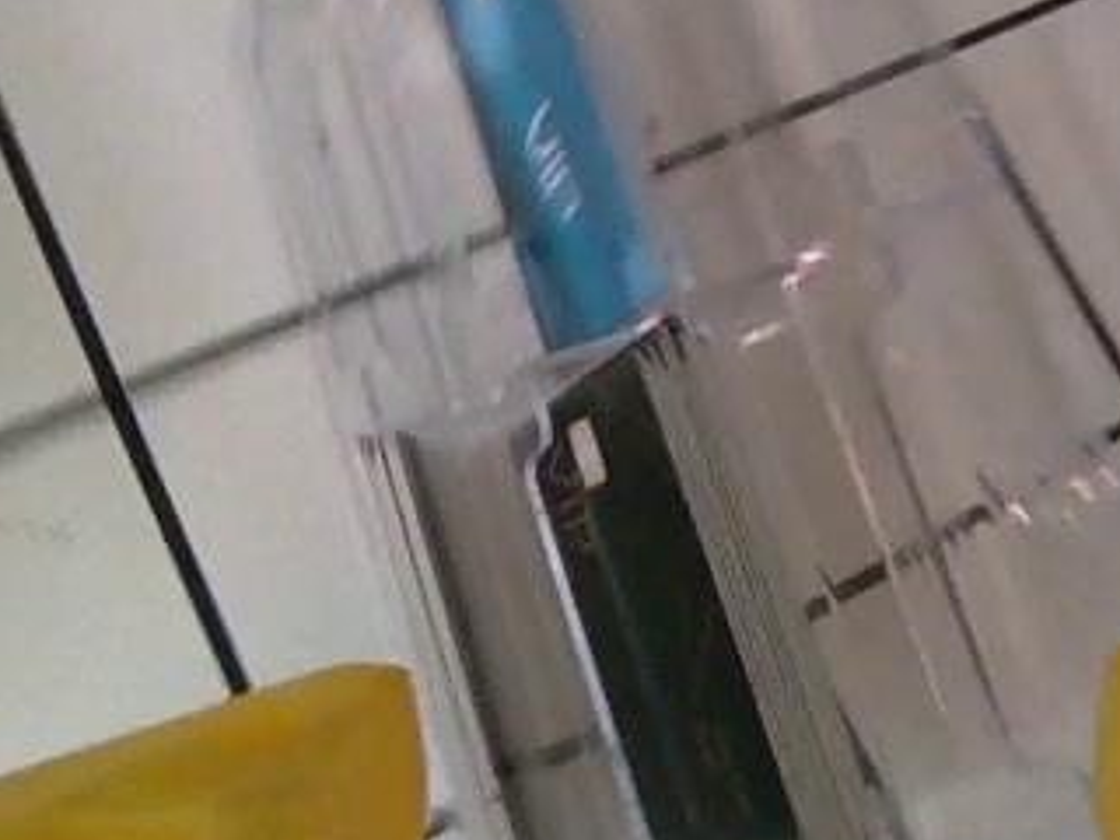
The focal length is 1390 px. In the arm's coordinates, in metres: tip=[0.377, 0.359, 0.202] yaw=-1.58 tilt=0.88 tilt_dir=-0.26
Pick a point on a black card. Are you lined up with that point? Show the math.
Black card: pixel (673, 733)
Spot straight below the gripper: (474, 766)
Gap right in the image ≈ 0.025 m
Gap up in the image ≈ 0.003 m
Image right, in the arm's axes = (cos(yaw), sin(yaw)) = (cos(-1.58), sin(-1.58)) = (-0.009, -1.000)
Image up, in the arm's axes = (-sin(yaw), cos(yaw)) = (1.000, -0.009)
Move = gap right * image right + gap up * image up = 0.025 * (-0.009, -1.000) + 0.003 * (1.000, -0.009) = (0.003, -0.025) m
Goal = tip + move = (0.377, 0.359) + (0.003, -0.025) = (0.380, 0.334) m
Distance to move = sqrt(0.003^2 + (-0.025)^2) = 0.025 m
Lined up (within 0.02 m)? 0.025 >= 0.02, so no
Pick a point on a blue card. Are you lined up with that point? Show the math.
Blue card: pixel (544, 120)
Spot straight below the gripper: (474, 766)
Gap right in the image ≈ 0.001 m
Gap up in the image ≈ 0.106 m
Image right, in the arm's axes = (cos(yaw), sin(yaw)) = (cos(-1.58), sin(-1.58)) = (-0.009, -1.000)
Image up, in the arm's axes = (-sin(yaw), cos(yaw)) = (1.000, -0.009)
Move = gap right * image right + gap up * image up = 0.001 * (-0.009, -1.000) + 0.106 * (1.000, -0.009) = (0.106, -0.002) m
Goal = tip + move = (0.377, 0.359) + (0.106, -0.002) = (0.483, 0.357) m
Distance to move = sqrt(0.106^2 + (-0.002)^2) = 0.106 m
Lined up (within 0.02 m)? 0.106 >= 0.02, so no
